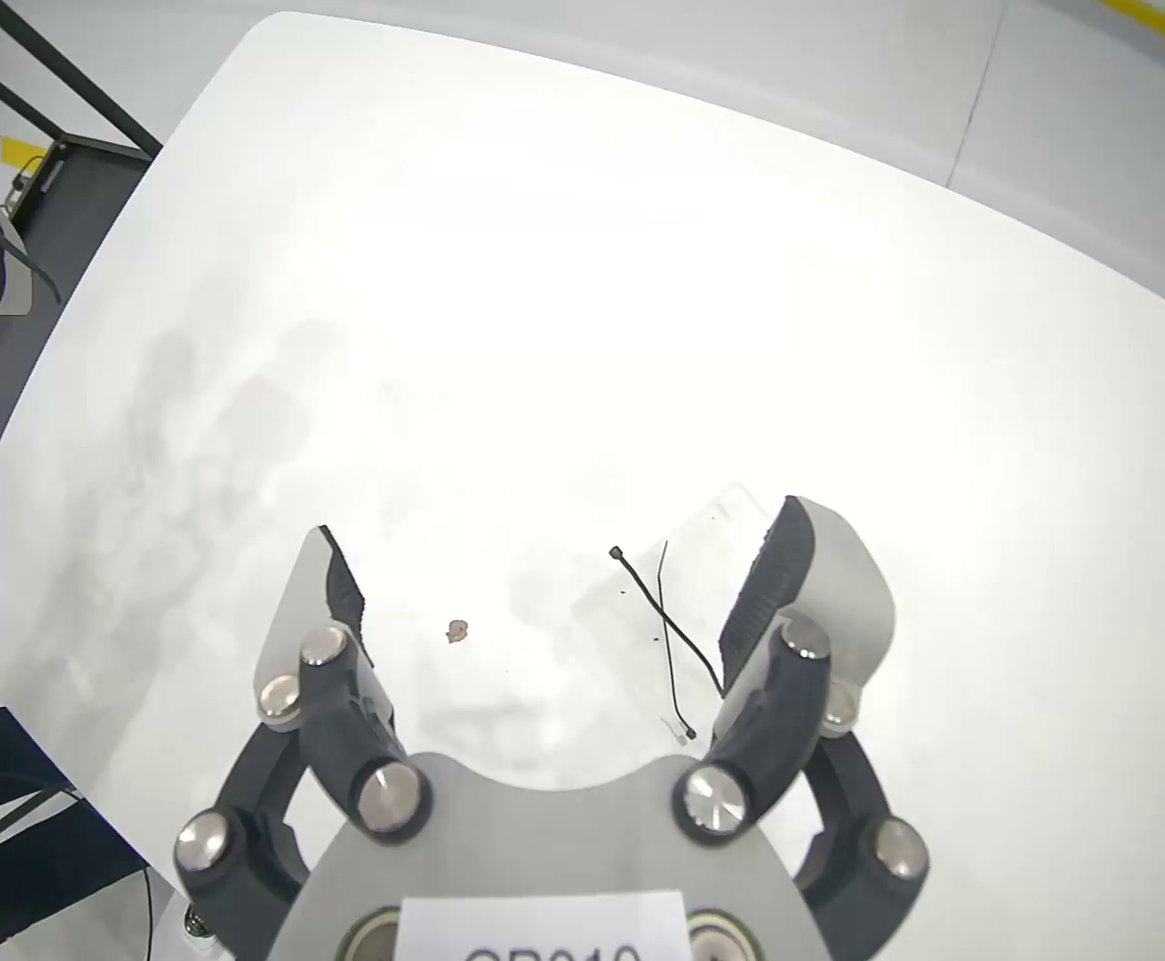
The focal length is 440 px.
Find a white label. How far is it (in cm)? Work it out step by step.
Location: (546, 928)
Edges: (399, 925), (686, 925)
Apparent size = 686 - 399 = 287 px
Actual size ≈ 3.2 cm
Distance from the camera = focal length × actual size / apparent size = 440 × 3.2 / 287 = 4.9 cm
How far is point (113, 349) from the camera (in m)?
0.300
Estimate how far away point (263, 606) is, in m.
0.254
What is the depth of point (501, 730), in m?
0.227
